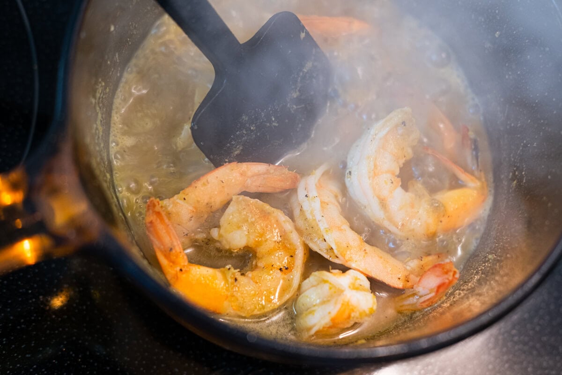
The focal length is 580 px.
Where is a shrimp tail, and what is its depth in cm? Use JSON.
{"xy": [164, 239], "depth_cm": 18.8}
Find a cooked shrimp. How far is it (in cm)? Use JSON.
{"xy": [233, 237], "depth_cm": 20.3}
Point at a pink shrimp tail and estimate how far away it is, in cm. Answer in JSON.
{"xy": [429, 287], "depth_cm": 20.4}
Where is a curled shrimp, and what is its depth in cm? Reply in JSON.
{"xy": [353, 246], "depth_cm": 20.7}
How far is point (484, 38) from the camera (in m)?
0.26
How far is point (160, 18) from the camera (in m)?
0.25
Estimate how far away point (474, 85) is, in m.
0.27
